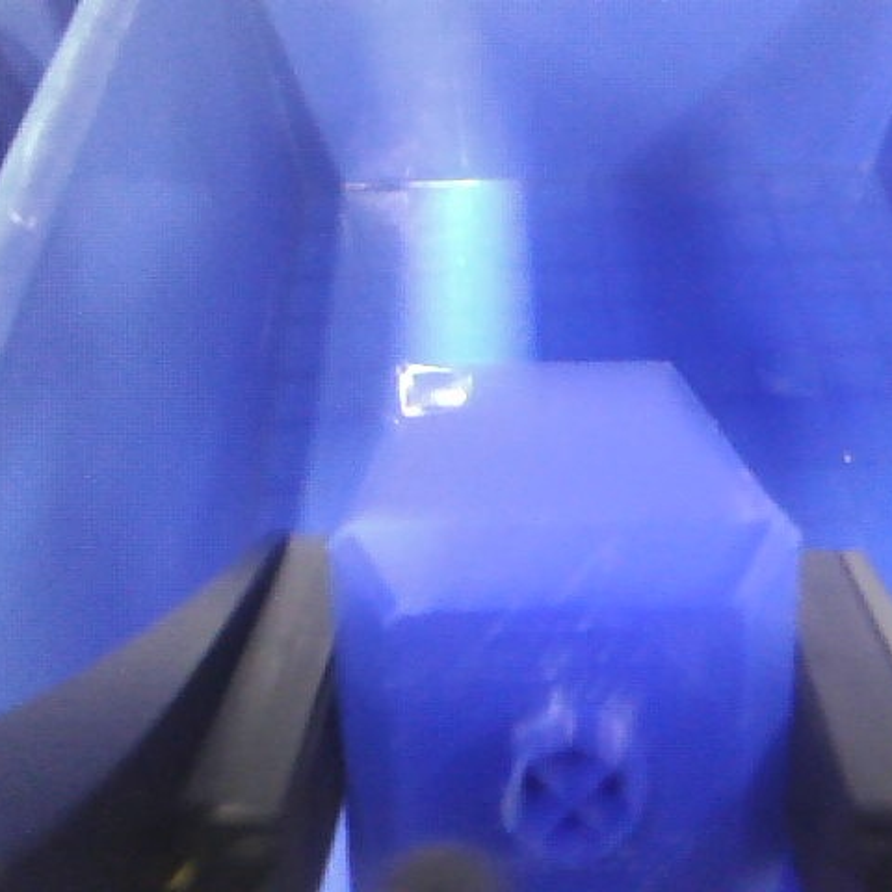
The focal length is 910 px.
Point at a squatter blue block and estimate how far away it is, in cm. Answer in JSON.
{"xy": [567, 565], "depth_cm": 8.3}
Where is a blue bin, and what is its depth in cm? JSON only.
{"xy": [868, 212], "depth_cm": 47.8}
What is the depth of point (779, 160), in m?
0.49
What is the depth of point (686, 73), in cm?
45.0
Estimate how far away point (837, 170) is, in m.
0.49
